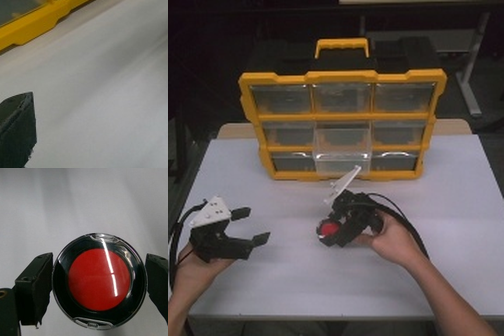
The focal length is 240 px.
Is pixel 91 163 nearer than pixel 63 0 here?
Yes

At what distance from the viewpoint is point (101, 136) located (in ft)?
0.68

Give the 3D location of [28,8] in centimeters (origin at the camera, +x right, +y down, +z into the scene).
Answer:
(-6.4, -8.9, 28.5)

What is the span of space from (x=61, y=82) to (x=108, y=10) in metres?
0.14

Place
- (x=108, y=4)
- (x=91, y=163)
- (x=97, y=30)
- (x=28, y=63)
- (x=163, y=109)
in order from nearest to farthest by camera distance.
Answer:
(x=91, y=163) < (x=163, y=109) < (x=28, y=63) < (x=97, y=30) < (x=108, y=4)

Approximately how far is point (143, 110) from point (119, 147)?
4.6 centimetres

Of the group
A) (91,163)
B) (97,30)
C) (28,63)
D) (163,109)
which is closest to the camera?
(91,163)

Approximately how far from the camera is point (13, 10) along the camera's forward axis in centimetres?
27.3

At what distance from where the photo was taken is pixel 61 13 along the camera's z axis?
30.8 cm

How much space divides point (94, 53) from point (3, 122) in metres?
0.21

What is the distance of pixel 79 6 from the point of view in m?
0.34

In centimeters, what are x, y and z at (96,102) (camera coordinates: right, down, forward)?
(1.3, 1.9, 23.1)

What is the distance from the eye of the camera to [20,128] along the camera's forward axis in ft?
0.27

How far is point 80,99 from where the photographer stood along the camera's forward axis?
0.770 feet

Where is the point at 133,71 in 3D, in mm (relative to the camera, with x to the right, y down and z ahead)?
(54, -14, 256)

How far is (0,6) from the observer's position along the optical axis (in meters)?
0.26

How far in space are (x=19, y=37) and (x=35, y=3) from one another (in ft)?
0.15

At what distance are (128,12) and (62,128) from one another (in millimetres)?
196

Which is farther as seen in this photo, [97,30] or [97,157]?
[97,30]

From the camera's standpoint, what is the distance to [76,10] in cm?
33.5

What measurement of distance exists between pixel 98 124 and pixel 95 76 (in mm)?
59

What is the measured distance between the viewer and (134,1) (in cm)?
34.4

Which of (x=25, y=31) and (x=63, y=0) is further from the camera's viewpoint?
(x=63, y=0)
